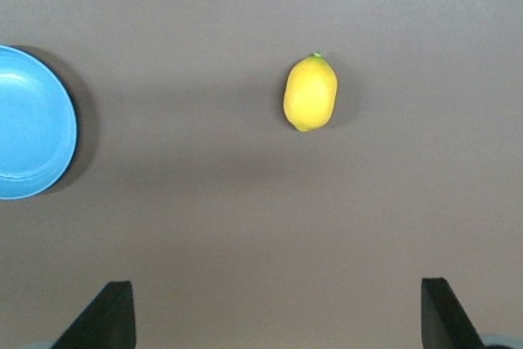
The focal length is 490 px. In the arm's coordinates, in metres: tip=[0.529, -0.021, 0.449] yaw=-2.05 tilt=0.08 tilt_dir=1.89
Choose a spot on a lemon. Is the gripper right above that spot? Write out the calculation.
Lemon: at (310, 99)
Spot straight below the gripper: (318, 100)
Error right in the image ≈ -0.010 m
Error up in the image ≈ 0.002 m
Image right, in the arm's axes = (cos(yaw), sin(yaw)) = (cos(-2.05), sin(-2.05)) = (-0.461, -0.887)
Image up, in the arm's axes = (-sin(yaw), cos(yaw)) = (0.887, -0.461)
Move = error right * image right + error up * image up = -0.010 * (-0.461, -0.887) + 0.002 * (0.887, -0.461) = (0.006, 0.008) m
Target = tip + move = (0.529, -0.021) + (0.006, 0.008) = (0.535, -0.013) m
Length of the move = sqrt(0.006^2 + 0.008^2) = 0.010 m
Lined up (within 0.02 m)? 0.010 < 0.02, so yes
